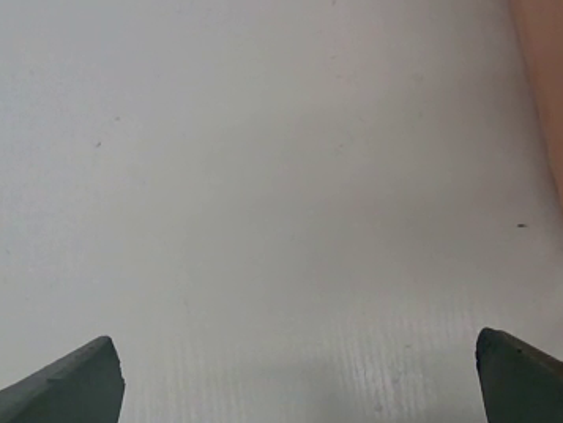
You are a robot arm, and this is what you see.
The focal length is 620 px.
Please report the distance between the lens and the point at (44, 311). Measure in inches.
12.3in
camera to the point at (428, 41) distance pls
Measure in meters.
0.306m
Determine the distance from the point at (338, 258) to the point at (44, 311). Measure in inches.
6.0in
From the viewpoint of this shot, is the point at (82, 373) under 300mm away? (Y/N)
Y
